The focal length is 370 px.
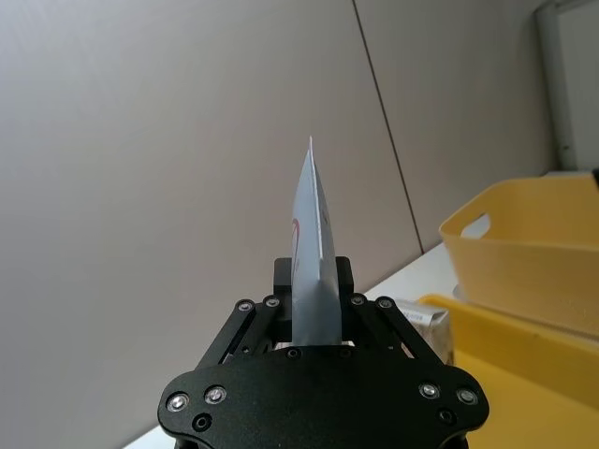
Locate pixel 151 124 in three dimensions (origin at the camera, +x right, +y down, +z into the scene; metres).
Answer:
(-0.177, -0.120, 0.439)

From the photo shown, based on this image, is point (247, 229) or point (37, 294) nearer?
point (37, 294)

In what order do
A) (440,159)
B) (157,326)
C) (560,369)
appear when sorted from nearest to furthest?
(560,369), (157,326), (440,159)

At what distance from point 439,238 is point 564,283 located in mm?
371

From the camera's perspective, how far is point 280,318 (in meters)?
0.151

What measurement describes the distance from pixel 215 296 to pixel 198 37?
33.5 cm

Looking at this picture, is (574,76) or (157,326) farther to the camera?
(574,76)

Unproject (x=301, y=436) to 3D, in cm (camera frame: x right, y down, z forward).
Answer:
(0.1, 5.4, 9.4)

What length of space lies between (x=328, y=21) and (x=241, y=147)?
0.766 feet

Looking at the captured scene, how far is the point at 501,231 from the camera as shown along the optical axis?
579 mm

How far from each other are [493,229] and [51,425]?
2.136 feet

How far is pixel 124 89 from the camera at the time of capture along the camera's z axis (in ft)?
1.371

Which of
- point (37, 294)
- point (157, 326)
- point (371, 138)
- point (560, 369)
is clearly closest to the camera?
point (560, 369)

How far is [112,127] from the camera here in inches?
16.46

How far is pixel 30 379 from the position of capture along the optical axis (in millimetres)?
400

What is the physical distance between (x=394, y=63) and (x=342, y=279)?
554 millimetres

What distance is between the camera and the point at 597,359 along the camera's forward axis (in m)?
0.300

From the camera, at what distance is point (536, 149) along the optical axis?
847 millimetres

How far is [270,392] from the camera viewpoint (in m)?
0.107

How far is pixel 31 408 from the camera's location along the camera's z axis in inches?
15.84

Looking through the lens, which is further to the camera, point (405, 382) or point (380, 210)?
point (380, 210)

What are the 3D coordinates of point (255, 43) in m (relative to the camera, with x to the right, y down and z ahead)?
(-0.057, -0.244, 0.492)

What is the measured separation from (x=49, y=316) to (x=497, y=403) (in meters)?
0.481
